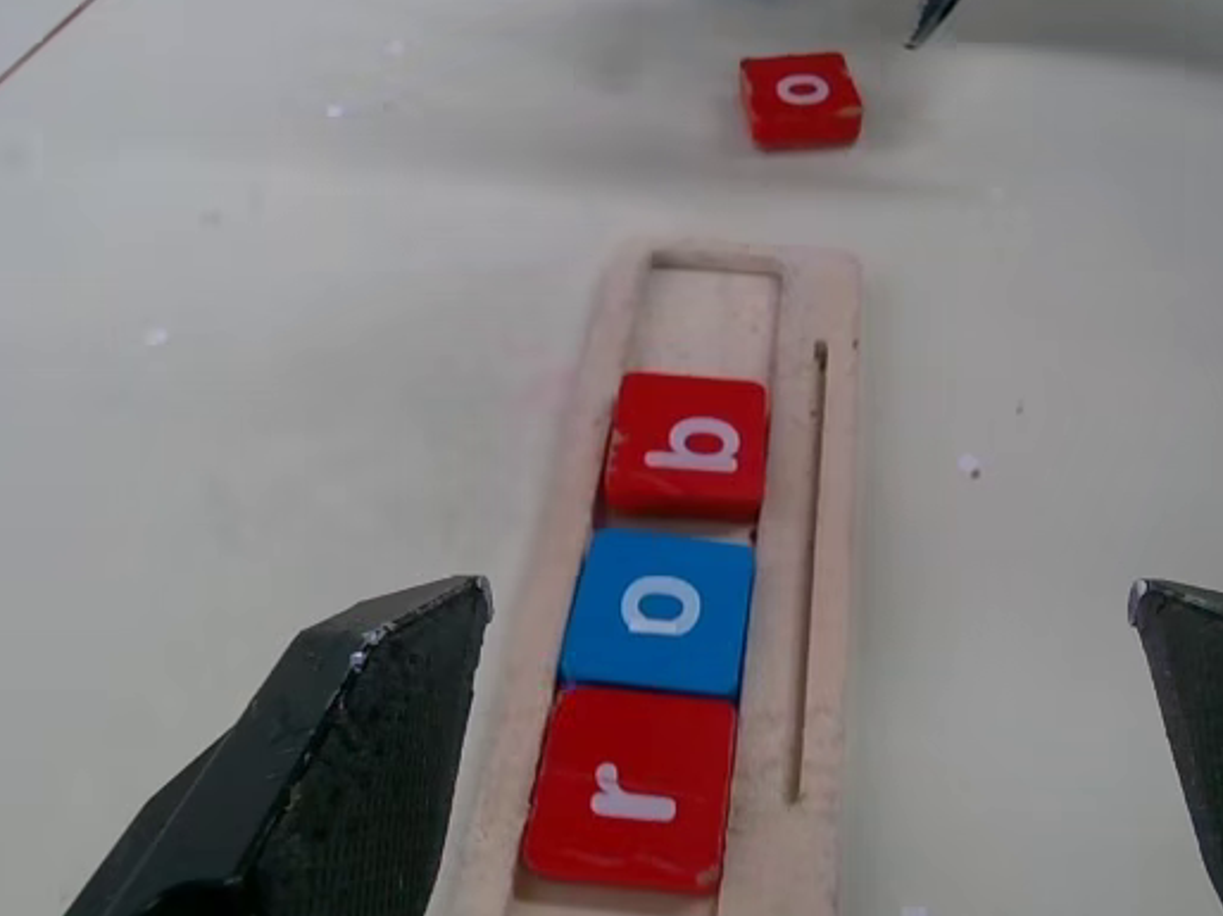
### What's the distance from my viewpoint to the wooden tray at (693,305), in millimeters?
Somewhere near 215 millimeters.

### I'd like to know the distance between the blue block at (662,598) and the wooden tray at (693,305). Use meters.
~0.079 meters

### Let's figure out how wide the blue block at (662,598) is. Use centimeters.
That'd be about 3.1 centimeters.

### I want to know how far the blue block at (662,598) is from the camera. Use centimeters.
Depth: 16.8 centimeters.

